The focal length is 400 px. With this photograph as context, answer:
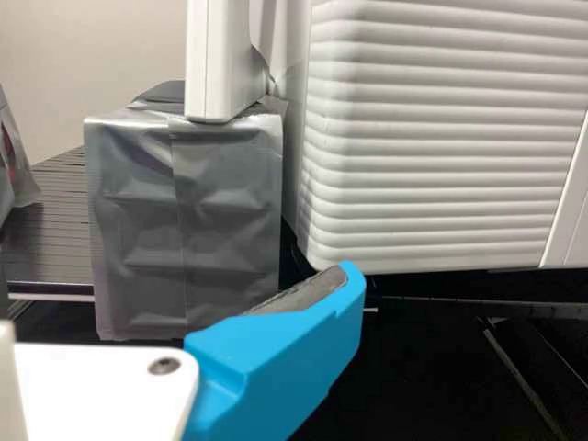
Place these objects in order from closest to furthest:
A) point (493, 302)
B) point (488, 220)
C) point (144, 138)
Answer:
point (144, 138), point (488, 220), point (493, 302)

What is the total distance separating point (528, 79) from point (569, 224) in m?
0.086

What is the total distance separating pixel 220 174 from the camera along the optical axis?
189mm

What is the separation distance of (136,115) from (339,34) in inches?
3.89

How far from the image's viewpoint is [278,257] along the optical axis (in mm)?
213

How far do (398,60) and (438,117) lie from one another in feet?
0.106

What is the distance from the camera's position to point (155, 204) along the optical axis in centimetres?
19.4

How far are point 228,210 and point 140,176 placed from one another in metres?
0.043

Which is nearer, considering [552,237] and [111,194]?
[111,194]

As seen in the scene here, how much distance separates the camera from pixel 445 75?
174 millimetres

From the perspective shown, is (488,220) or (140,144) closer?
(140,144)

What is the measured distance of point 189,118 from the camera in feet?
0.585

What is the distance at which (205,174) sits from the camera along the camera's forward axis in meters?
0.189

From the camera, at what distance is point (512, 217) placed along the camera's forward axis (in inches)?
8.25

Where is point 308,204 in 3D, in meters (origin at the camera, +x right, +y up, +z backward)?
(0.007, 0.009, -0.204)

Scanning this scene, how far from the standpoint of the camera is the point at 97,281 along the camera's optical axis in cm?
21.0

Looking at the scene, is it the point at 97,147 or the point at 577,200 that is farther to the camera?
the point at 577,200

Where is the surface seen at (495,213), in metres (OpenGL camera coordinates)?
(0.103, 0.004, -0.207)

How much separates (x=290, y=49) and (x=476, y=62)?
96mm

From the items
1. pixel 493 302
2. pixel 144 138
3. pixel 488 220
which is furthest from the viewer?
pixel 493 302

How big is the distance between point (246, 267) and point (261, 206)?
37 millimetres

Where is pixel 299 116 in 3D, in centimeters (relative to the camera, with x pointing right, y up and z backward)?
(0.3, 5.6, -21.1)

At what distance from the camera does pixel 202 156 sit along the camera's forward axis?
185mm
